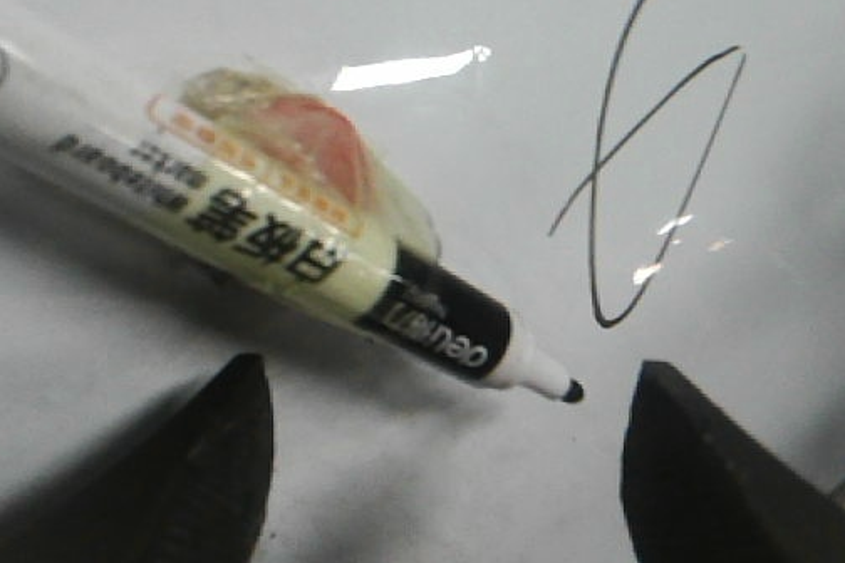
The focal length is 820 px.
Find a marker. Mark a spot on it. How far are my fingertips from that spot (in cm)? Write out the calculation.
Where the fingertips would meet: at (454, 415), depth ~ 11.6 cm
Marker: at (166, 168), depth ~ 9.8 cm
Forward = object depth - fingertip depth = 9.8 - 11.6 = -1.8 cm
Right of the fingertips ~ -3.4 cm
Down from the fingertips ~ -3.4 cm
Distance = sqrt(forward**2 + right**2 + down**2) = sqrt((-1.8)**2 + (-3.4)**2 + (-3.4)**2) = 5.1 cm
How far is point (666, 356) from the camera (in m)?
0.209
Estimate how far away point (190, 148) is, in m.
0.100
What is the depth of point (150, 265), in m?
0.123
